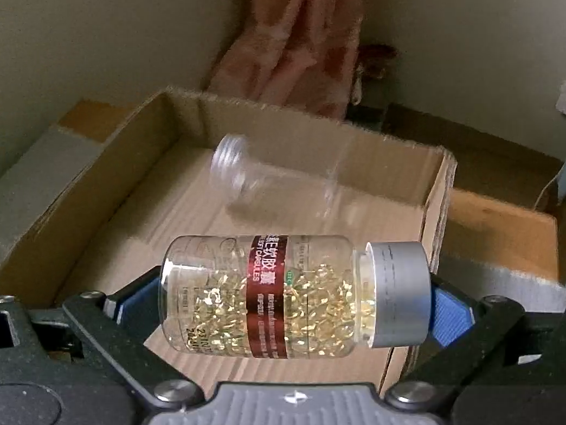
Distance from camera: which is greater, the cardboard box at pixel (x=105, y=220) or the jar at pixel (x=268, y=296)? cardboard box
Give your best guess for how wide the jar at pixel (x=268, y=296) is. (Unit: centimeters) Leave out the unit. 3.8
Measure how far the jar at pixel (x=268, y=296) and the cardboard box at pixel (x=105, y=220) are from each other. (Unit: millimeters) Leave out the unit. 240
